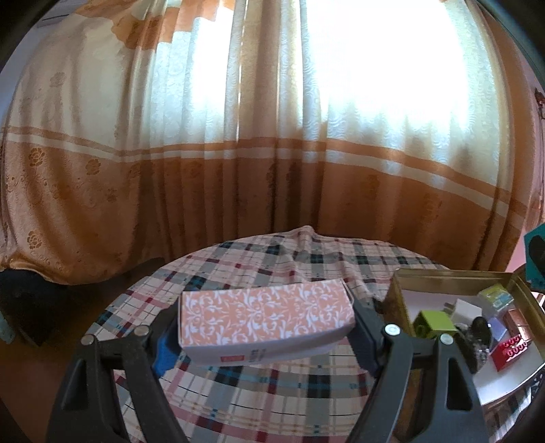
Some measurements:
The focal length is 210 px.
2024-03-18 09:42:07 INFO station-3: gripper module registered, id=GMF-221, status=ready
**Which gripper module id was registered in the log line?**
The registered gripper module id was GMF-221.

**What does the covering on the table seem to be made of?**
Woven fabric

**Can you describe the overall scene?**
A table with a checked cover stands in front of pale, brown-banded curtains with bright light coming through. A box of assorted small items sits on the right. A dark gripper reaches in from the bottom, with a pale, rounded object between its sides.

**Which is further off, the point at (266, 315) or the plaid tablecloth at (273, 392)?**
plaid tablecloth

**How much is the distance from the point at (397, 293) to the point at (266, 315) (millimetres)?**
182

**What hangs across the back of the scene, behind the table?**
Sheer curtains

**Tell me the depth offset from point (297, 362) to point (345, 83). (in millimetres)**
254

**Who's closer to the camera, the point at (397, 293) or point (97, 215)?**
point at (397, 293)

